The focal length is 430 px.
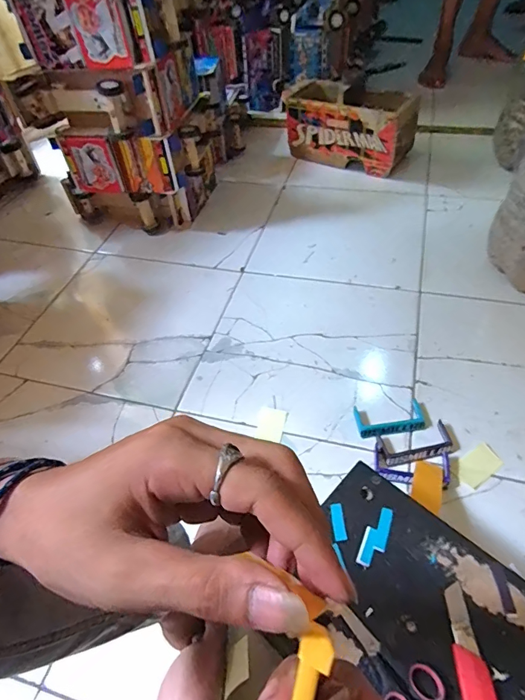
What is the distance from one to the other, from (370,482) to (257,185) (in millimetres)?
953

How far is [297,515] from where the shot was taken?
160 millimetres

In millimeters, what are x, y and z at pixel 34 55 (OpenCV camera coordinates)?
(-456, -591, 860)

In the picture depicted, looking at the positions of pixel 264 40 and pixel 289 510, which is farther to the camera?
pixel 264 40

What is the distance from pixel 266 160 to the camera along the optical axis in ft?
4.197

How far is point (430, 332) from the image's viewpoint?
813mm

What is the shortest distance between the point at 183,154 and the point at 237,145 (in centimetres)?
46.9

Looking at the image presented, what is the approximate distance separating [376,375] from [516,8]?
160.1 cm

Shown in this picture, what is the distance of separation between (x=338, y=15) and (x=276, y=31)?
0.179 metres

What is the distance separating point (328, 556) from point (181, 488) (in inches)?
2.37

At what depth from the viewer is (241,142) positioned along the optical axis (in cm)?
137.3

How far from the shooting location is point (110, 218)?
3.623ft

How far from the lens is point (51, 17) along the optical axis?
76.4 cm

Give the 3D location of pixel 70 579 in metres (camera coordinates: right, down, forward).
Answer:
(-0.074, 0.089, 0.166)

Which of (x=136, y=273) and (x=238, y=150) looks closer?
(x=136, y=273)

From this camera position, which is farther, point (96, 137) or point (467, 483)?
point (96, 137)

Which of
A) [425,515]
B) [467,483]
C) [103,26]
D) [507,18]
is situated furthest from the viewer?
[507,18]

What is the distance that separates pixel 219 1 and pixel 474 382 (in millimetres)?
1303

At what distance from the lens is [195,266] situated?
1039 millimetres

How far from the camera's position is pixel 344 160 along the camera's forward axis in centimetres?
121.6

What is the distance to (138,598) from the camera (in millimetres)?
154

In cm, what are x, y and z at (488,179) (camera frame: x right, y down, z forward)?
(57.8, -43.6, 109.7)

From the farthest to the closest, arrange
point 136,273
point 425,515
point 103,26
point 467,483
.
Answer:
point 136,273 > point 103,26 > point 467,483 > point 425,515
